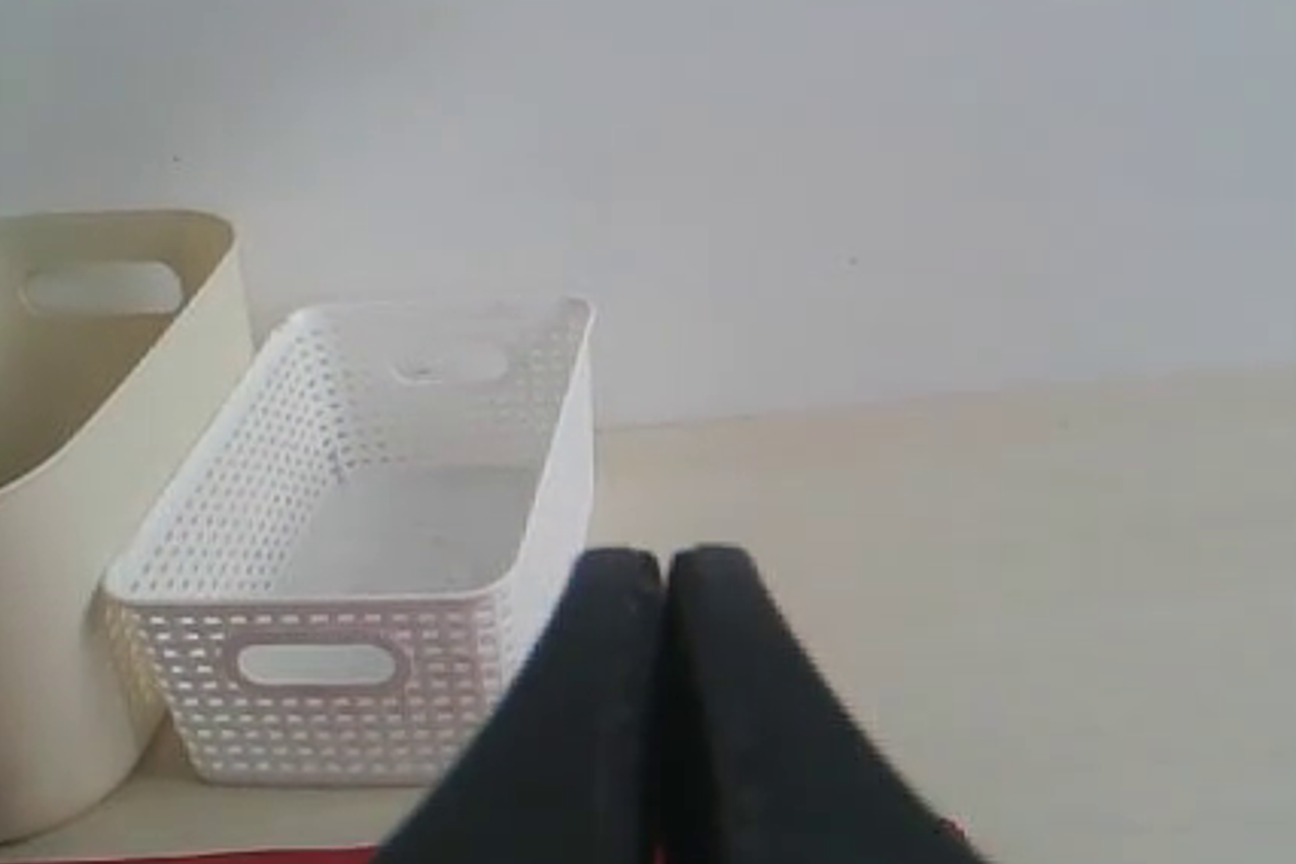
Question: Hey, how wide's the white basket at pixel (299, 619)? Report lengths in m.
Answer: 0.171 m.

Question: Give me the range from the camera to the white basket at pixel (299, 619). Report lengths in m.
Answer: 0.494 m.

